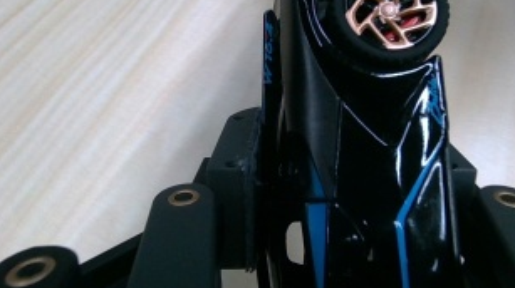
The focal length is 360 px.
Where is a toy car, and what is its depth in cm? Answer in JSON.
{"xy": [354, 174], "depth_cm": 6.9}
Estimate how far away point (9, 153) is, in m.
0.161
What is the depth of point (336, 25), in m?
0.069
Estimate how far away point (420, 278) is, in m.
0.065
